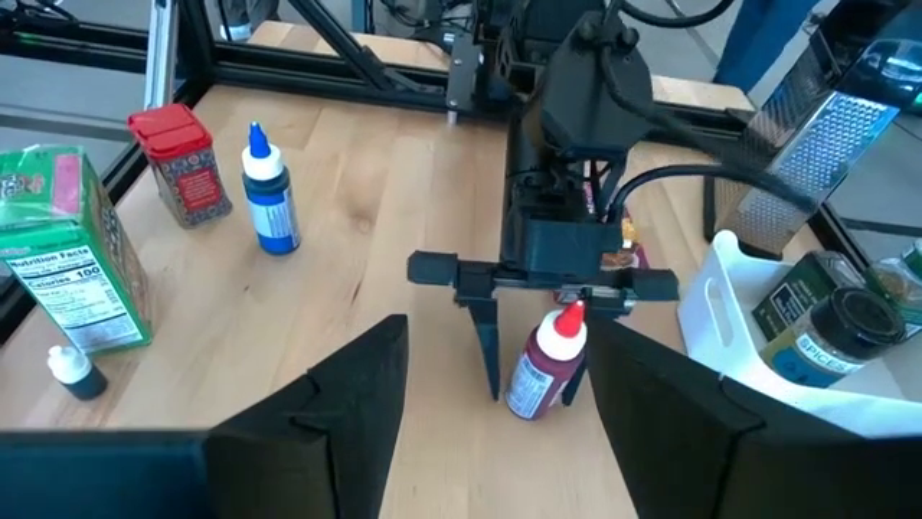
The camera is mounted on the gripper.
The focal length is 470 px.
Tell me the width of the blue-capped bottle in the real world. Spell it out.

three centimetres

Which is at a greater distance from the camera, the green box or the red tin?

the red tin

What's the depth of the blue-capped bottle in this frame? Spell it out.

thirty-six centimetres

